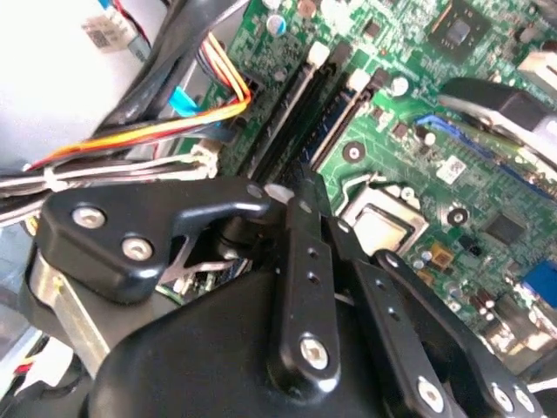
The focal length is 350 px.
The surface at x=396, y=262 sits 12.4 cm from the camera.
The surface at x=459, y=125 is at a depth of 14.5 cm.
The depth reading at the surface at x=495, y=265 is 21.5 cm.
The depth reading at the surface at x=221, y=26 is 15.5 cm.
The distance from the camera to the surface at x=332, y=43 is 15.8 cm.
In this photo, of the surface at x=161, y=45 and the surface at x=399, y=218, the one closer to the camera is the surface at x=161, y=45.
